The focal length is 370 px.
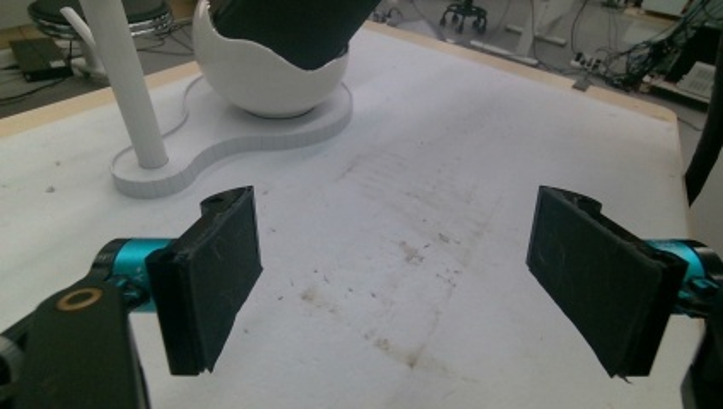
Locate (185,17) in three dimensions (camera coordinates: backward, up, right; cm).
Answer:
(-236.4, 119.9, -112.8)

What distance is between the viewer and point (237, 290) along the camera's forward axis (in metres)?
0.091

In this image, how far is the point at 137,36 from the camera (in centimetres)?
92.4

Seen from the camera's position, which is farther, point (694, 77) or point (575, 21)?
point (575, 21)

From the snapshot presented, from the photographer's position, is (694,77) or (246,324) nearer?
(246,324)

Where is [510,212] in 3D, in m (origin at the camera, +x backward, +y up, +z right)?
(-0.297, -0.007, 0.121)

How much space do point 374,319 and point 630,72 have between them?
2859mm

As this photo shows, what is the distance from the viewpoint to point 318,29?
0.293 meters

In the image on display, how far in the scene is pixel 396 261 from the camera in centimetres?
24.2

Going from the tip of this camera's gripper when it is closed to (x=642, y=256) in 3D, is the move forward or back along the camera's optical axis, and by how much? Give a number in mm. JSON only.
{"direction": "back", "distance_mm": 43}

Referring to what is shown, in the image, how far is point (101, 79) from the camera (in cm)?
171.8

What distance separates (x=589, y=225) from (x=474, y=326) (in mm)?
144

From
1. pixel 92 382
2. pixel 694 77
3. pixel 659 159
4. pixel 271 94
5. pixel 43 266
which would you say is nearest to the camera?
pixel 92 382

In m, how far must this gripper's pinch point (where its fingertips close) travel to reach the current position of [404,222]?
0.162

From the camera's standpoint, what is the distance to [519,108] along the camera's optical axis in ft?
1.507

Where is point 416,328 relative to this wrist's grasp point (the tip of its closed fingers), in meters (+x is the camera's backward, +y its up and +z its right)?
(-0.094, -0.063, 0.021)

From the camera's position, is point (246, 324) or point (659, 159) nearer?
point (246, 324)

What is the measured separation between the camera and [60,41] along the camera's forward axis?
184.8cm

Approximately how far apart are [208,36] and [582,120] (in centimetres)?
42.7

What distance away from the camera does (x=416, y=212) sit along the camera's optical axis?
28.3 centimetres

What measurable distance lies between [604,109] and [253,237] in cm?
53.8

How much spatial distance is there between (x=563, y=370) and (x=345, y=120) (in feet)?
0.901

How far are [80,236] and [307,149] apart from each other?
0.180m

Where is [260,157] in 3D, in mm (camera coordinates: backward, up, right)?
(-317, 39, -86)

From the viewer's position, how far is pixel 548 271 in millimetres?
98

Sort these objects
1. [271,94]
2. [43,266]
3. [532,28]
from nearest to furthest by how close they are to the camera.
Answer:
1. [43,266]
2. [271,94]
3. [532,28]

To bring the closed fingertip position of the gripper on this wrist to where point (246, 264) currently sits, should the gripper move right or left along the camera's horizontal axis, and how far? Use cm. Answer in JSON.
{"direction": "left", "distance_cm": 4.0}
